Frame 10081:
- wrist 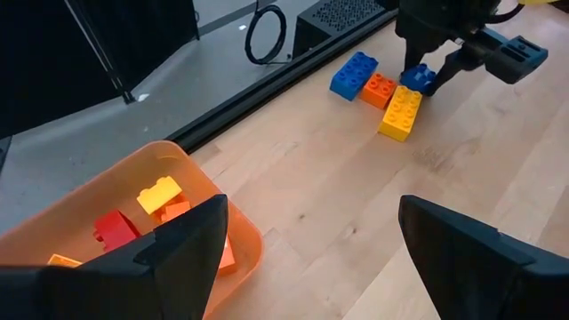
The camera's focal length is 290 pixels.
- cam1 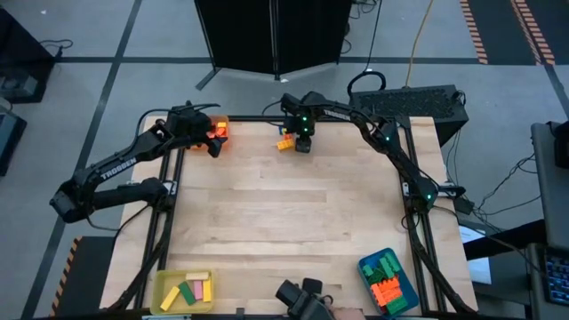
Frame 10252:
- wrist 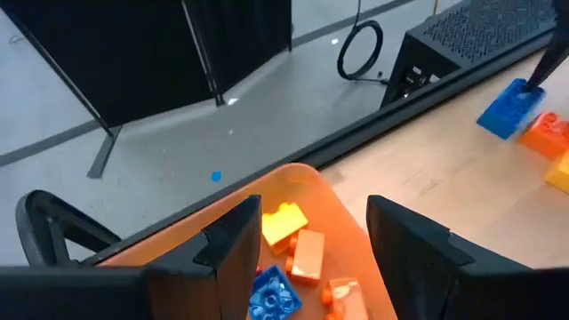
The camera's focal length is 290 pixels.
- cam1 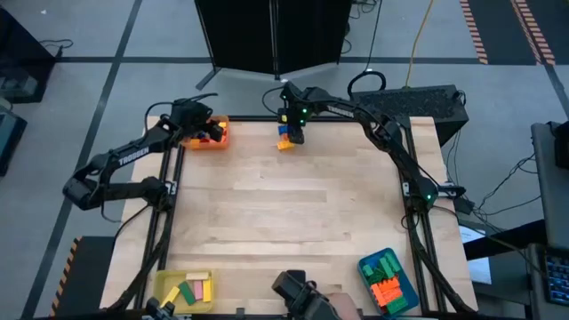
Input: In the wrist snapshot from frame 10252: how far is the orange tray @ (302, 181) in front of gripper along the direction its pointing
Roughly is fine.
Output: The forward distance from the fingertips along the approach axis to the orange tray @ (302, 181) is 3 in.
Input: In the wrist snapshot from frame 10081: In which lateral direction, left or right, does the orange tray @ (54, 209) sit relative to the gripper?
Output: To center on the orange tray @ (54, 209), the arm must translate left.
